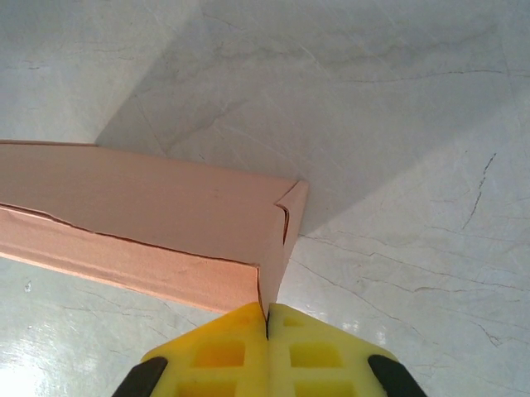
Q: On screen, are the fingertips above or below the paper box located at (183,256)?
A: below
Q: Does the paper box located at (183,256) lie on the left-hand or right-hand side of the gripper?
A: left
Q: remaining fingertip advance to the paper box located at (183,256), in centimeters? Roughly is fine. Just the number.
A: 2
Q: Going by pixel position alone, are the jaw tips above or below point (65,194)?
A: below
